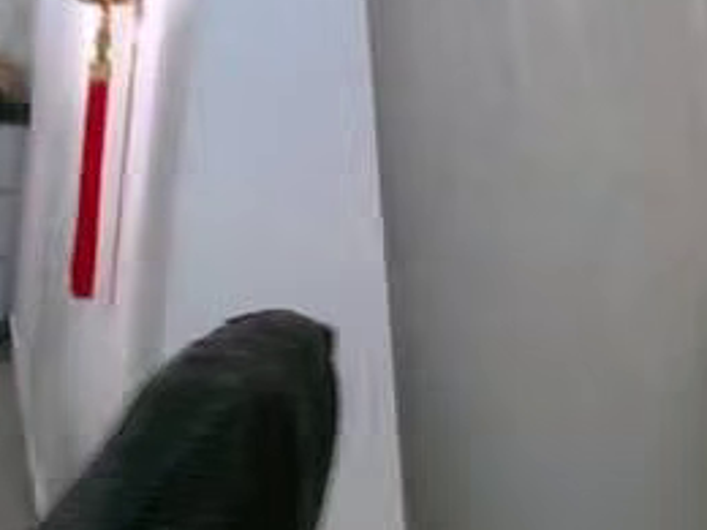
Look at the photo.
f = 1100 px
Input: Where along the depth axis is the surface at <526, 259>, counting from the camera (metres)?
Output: 0.092 metres or so.
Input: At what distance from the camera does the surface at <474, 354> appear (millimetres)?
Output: The camera is 93 millimetres from the surface at <474, 354>.
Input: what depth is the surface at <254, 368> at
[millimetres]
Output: Maybe 86 millimetres.
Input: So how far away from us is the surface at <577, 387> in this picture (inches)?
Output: Roughly 3.5 inches.
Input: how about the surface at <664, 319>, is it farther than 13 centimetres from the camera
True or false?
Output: False
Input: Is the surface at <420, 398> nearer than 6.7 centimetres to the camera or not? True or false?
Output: False
